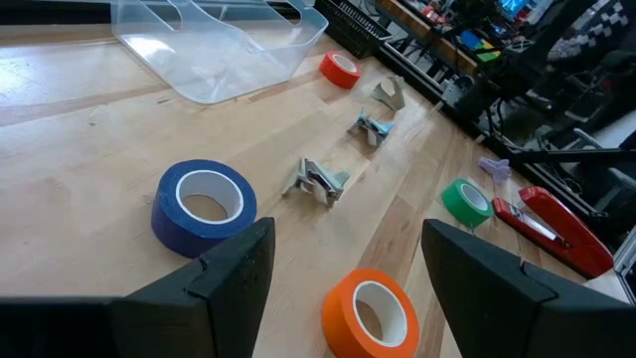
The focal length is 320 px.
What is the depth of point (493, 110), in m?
0.695
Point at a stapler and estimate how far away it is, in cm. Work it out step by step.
Position in the image: (588, 262)
Edge pixels: (542, 247), (569, 210)
Size in the image = √((569 − 542)² + (247 − 210)²) = 46 px
Real size ≈ 6.5 cm
Depth = focal length × real size ÷ size in the image = 320 × 6.5 ÷ 46 = 45.2 cm
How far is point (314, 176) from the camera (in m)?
0.288
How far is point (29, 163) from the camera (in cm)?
18.4
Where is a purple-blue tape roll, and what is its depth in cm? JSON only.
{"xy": [189, 234], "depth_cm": 18.4}
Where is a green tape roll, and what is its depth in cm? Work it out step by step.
Position in the image: (467, 203)
Edge pixels: (449, 186), (484, 221)
Size in the image = √((484 − 449)² + (221 − 186)²) = 49 px
Real size ≈ 5.9 cm
Depth = focal length × real size ÷ size in the image = 320 × 5.9 ÷ 49 = 38.5 cm
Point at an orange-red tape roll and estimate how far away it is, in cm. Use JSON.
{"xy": [368, 286], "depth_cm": 22.8}
